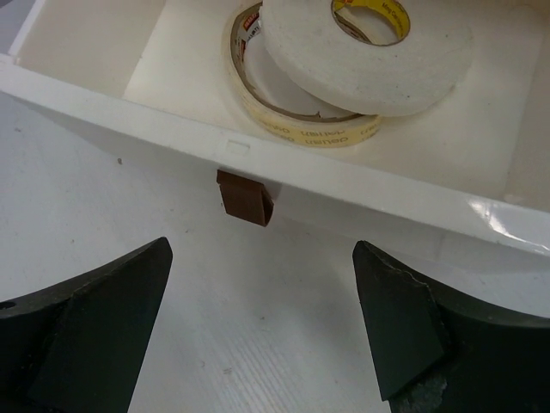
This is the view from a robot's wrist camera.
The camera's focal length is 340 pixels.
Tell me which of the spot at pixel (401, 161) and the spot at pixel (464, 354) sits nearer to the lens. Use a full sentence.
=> Checking the spot at pixel (401, 161) against the spot at pixel (464, 354), the one with less depth is the spot at pixel (464, 354).
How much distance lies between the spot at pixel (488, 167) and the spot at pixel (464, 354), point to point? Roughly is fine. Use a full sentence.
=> The distance of the spot at pixel (488, 167) from the spot at pixel (464, 354) is about 14 centimetres.
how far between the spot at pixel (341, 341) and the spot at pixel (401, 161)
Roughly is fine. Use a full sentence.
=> Taking depth into account, the spot at pixel (341, 341) and the spot at pixel (401, 161) are 13 centimetres apart.
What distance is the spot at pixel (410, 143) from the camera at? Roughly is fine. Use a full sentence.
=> Along the camera's viewing axis, the spot at pixel (410, 143) is 18 centimetres out.
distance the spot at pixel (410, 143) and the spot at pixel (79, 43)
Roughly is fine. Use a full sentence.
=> Going straight from the spot at pixel (410, 143) to the spot at pixel (79, 43) covers 18 centimetres.
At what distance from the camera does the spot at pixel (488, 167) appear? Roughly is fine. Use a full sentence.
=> Measured from the camera, the spot at pixel (488, 167) is 18 centimetres away.
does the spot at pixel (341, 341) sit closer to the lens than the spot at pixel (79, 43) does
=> Nope.
